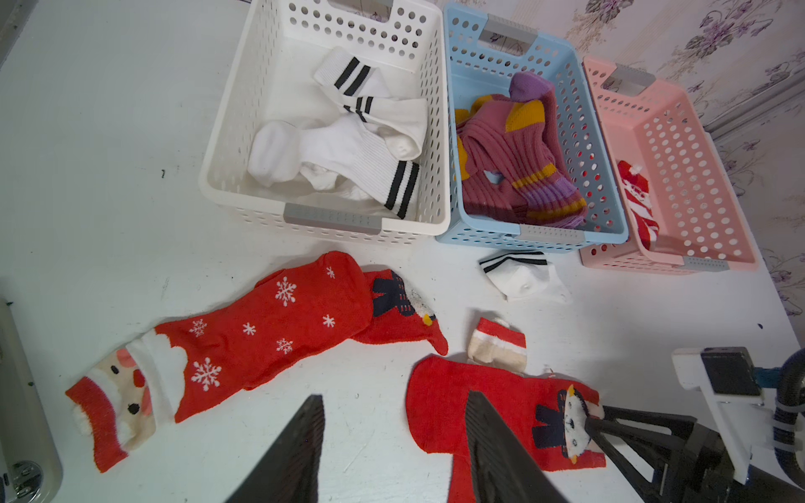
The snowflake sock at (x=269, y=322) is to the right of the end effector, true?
no

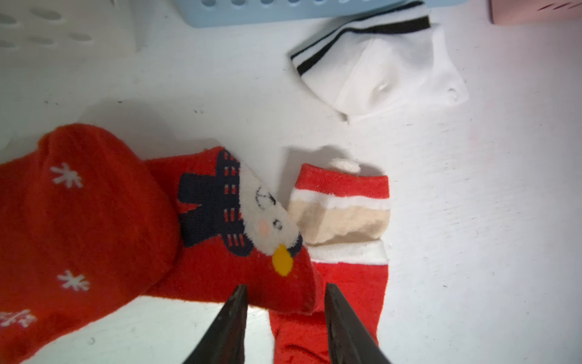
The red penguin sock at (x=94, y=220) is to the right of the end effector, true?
no

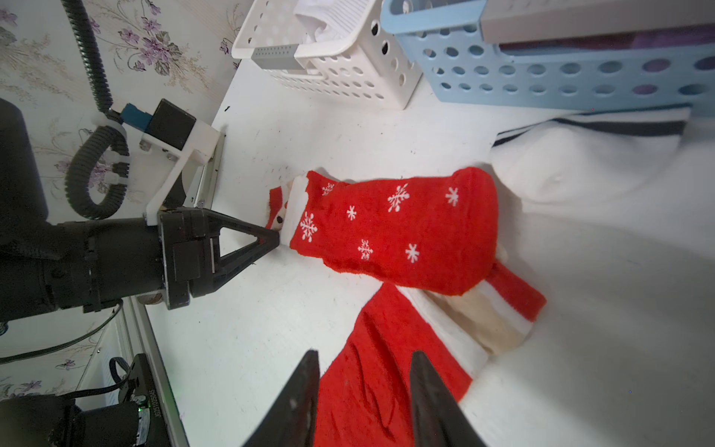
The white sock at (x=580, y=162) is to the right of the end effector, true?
yes

